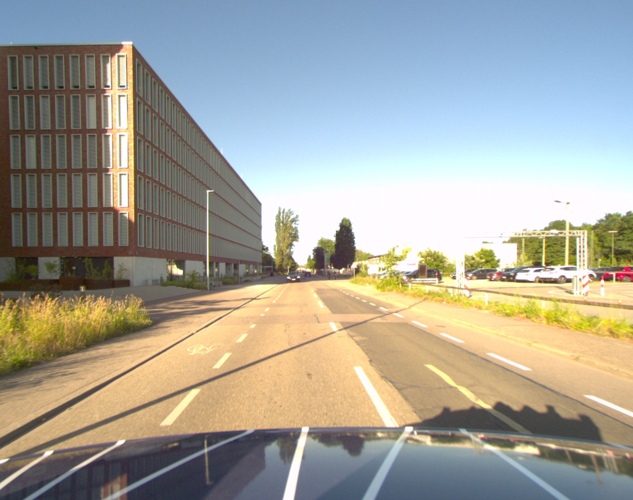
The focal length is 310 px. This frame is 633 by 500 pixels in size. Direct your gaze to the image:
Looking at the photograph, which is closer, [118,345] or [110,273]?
[118,345]

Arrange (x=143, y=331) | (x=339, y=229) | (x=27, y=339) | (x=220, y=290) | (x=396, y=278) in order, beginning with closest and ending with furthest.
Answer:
(x=27, y=339) < (x=143, y=331) < (x=396, y=278) < (x=220, y=290) < (x=339, y=229)

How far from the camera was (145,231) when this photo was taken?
91.5 feet

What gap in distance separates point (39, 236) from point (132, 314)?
1005 inches

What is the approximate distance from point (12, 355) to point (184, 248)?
3301 centimetres

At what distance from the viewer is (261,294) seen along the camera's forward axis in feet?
76.4

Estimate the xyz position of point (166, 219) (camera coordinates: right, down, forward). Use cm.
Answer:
(-1580, -314, 3203)

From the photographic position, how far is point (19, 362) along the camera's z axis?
16.0 ft

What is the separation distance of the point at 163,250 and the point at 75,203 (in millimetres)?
8164

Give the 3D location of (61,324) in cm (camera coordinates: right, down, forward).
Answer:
(-573, 167, 656)

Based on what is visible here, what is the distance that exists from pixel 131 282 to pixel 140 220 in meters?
5.74

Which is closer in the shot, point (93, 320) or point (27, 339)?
point (27, 339)

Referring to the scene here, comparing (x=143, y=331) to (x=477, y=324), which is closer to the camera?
(x=143, y=331)

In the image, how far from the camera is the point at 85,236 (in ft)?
85.7

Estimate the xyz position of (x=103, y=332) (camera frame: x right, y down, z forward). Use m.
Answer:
(-5.10, 1.98, 7.03)

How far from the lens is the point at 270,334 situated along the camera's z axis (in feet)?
27.5

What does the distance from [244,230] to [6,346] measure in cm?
6358

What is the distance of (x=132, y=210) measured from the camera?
26.3 m

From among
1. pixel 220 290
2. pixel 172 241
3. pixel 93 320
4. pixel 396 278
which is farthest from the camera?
pixel 172 241

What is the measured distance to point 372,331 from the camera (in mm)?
8626

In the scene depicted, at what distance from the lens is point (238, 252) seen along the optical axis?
62.3 meters

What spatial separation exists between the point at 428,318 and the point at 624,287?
20055 millimetres

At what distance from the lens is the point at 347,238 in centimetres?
7452
